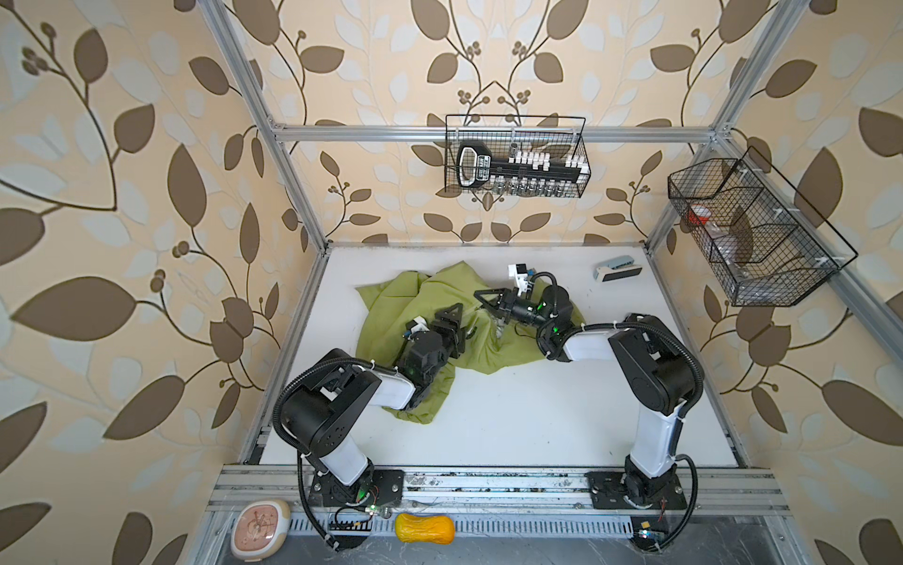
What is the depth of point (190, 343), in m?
0.690
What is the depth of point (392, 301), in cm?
101.1
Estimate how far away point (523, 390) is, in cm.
90.9
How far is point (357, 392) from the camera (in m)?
0.485
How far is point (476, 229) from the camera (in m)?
1.214
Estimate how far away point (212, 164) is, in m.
0.754
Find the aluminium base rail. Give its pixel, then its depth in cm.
(293, 487), 76.8 cm
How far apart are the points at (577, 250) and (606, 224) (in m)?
0.131
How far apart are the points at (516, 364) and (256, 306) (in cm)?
71.1
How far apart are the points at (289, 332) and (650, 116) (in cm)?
120.0
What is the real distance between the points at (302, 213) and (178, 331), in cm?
57.3
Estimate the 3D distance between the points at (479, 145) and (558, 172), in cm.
20.1
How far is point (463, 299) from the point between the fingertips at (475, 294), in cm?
3.7
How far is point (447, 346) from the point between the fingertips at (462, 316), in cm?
12.5
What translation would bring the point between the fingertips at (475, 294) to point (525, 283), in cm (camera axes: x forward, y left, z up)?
0.3, -12.4, 2.7
